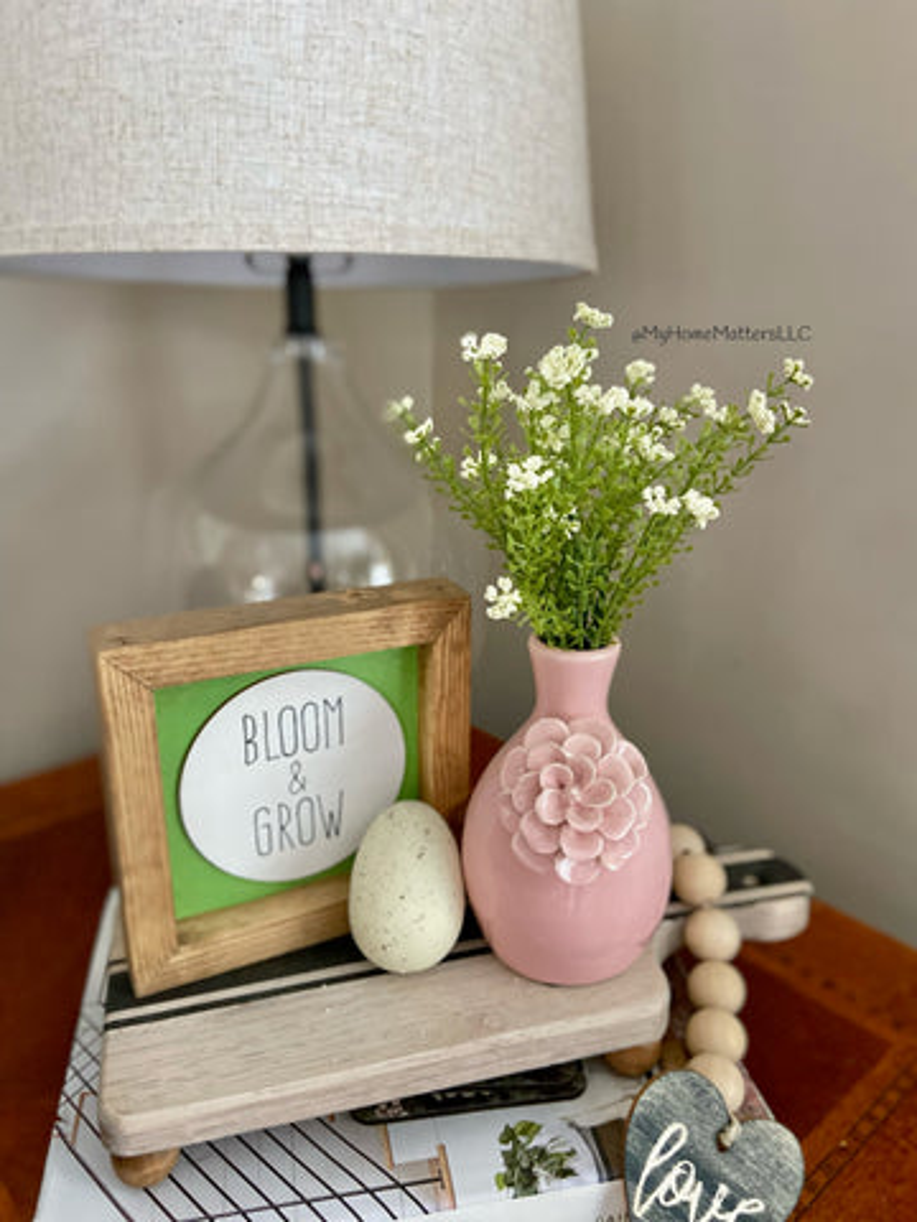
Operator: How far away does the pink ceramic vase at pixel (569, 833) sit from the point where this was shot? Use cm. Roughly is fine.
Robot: 54 cm
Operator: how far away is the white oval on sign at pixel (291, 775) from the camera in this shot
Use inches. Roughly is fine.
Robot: 24 in
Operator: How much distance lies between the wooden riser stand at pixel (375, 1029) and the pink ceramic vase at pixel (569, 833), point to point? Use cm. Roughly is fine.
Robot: 12 cm
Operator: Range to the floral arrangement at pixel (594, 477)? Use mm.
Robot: 539 mm
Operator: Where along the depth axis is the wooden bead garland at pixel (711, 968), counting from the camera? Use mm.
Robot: 635 mm
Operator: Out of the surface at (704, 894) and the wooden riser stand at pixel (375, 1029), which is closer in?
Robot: The wooden riser stand at pixel (375, 1029)
